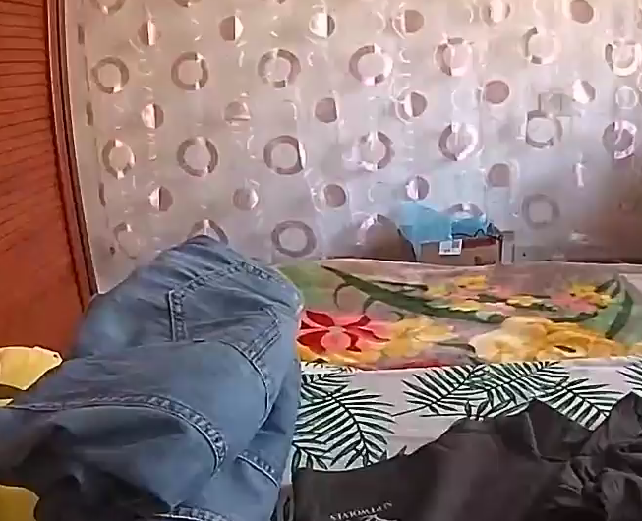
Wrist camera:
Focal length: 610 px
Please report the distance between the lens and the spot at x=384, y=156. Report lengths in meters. 1.99
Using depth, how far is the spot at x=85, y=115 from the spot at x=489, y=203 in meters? 1.45
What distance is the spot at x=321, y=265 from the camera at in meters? 1.45
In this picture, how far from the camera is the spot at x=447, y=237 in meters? 1.86
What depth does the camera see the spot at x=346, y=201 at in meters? 2.03
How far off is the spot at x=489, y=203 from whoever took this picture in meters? 2.00
